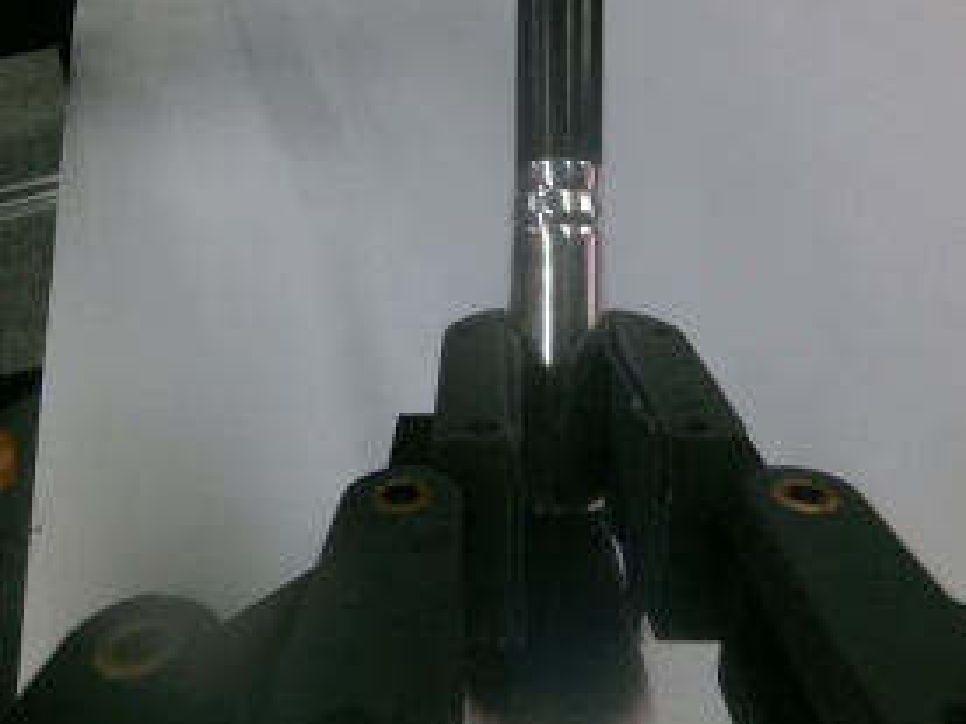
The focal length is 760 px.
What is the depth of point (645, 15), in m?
0.380
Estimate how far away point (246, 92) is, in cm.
35.5
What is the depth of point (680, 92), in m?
0.341
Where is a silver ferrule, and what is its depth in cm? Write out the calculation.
Position in the image: (558, 208)
Edges: (556, 162), (556, 368)
Apparent size = 368 - 162 = 206 px
True size: about 2.3 cm
Depth = focal length * true size / apparent size = 760 * 2.3 / 206 = 8.5 cm
